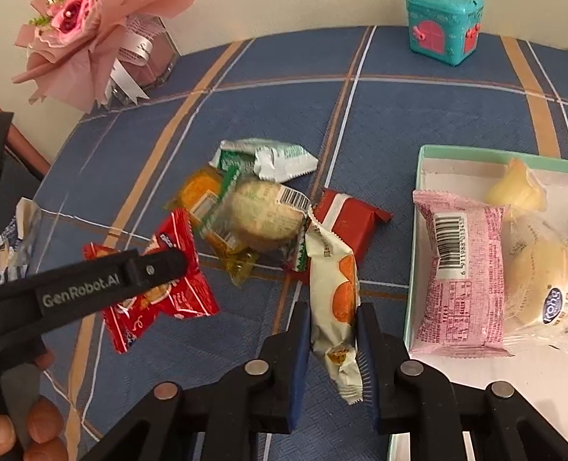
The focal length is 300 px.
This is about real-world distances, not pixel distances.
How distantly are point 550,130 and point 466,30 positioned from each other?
0.476 ft

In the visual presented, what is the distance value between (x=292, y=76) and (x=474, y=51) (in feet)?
0.790

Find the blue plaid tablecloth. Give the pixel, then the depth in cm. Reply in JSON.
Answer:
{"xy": [422, 112], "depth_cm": 24.9}

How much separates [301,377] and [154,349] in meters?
0.200

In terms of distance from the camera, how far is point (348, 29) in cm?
36.7

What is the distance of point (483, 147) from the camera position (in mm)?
212

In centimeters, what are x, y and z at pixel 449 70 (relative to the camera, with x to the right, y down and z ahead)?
(18.1, -18.6, 26.7)

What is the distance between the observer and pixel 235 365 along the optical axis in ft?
0.667

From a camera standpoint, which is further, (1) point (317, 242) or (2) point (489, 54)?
(2) point (489, 54)

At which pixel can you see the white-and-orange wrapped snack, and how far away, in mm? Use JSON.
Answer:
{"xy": [331, 293], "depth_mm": 116}

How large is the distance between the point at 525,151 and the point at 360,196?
0.162 meters

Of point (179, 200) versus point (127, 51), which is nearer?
point (179, 200)

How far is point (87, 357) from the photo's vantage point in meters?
0.252

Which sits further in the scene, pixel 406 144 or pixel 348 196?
pixel 406 144

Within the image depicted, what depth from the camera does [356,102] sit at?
11.06 inches

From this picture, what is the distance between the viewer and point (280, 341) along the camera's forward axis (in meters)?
0.093

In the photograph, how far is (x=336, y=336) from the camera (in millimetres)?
108

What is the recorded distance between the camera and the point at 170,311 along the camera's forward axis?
174 mm

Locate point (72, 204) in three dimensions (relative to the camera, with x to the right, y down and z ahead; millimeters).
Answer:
(-340, -40, 389)
